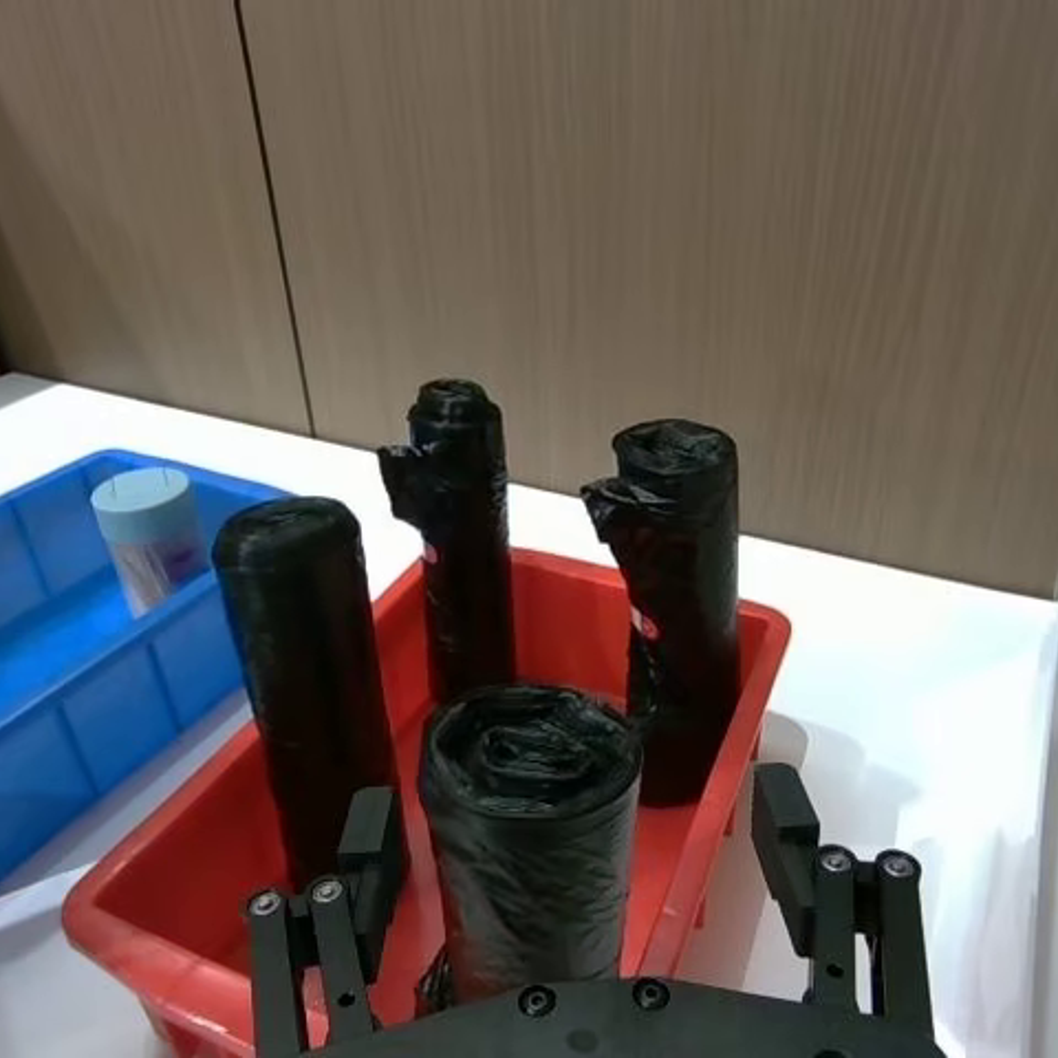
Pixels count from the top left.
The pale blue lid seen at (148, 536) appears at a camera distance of four hundred forty-nine millimetres.
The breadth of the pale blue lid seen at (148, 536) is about forty-six millimetres.
